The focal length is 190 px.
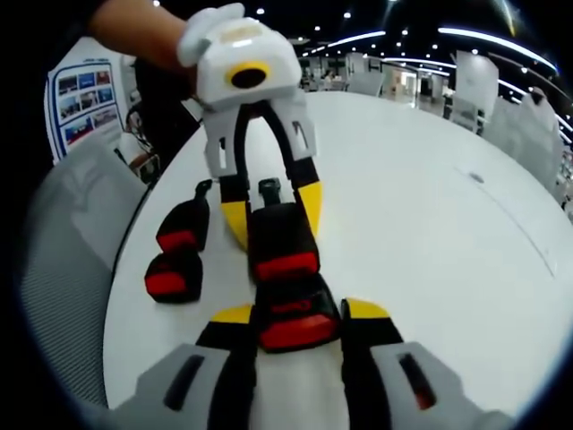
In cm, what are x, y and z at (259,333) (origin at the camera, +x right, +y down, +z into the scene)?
(-1.9, 6.4, 9.0)

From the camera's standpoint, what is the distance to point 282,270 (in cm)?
12.4

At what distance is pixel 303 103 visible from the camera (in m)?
0.137

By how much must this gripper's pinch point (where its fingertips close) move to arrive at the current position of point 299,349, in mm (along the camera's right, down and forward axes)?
(0, 16, -32)

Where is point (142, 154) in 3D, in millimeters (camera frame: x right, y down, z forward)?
(-1216, -525, 1102)

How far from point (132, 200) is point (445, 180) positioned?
1.824 feet

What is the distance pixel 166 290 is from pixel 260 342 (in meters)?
0.089

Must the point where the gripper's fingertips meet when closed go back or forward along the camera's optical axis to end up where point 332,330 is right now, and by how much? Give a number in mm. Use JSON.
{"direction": "back", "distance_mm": 34}

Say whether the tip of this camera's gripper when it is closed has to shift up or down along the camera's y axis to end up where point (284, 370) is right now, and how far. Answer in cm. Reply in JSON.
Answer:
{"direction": "down", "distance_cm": 3.5}

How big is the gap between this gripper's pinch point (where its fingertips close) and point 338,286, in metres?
0.035

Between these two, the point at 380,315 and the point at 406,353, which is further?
the point at 380,315

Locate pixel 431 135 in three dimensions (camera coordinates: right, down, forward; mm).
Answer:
(407, -245, 402)

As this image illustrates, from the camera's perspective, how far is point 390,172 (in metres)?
0.254

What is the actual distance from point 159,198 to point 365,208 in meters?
0.332

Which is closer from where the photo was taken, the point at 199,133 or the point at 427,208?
the point at 427,208

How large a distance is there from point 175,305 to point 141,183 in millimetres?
310

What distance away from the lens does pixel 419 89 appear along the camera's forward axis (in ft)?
11.799

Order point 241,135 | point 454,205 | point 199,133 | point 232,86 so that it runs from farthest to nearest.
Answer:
point 199,133 > point 454,205 > point 241,135 > point 232,86

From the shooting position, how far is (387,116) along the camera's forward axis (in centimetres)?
55.5

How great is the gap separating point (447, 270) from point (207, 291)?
21.5 centimetres

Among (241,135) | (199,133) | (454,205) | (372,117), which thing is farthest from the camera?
(199,133)

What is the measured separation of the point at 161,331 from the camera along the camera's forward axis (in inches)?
4.36

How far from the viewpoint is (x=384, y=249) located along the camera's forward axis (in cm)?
15.5

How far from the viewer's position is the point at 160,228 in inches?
6.33

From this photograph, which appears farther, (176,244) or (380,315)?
(176,244)

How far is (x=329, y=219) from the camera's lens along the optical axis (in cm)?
19.2

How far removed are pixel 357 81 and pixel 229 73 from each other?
172.8cm
